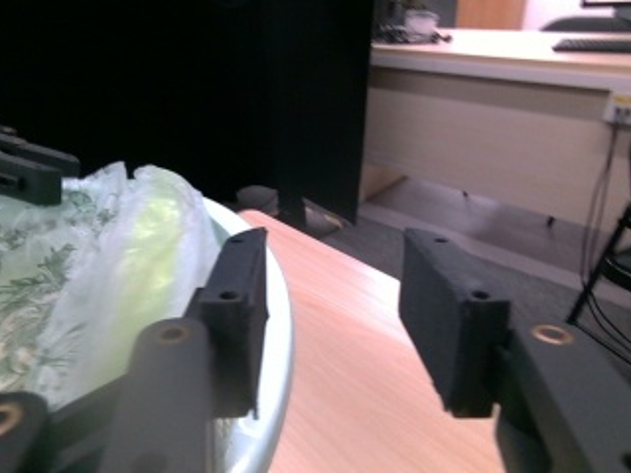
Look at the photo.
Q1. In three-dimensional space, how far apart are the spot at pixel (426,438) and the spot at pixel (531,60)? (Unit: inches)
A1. 51.4 in

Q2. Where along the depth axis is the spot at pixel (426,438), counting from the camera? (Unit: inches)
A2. 15.0 in

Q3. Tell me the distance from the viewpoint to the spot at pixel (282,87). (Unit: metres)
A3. 1.606 m

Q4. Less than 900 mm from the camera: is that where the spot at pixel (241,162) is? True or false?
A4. False

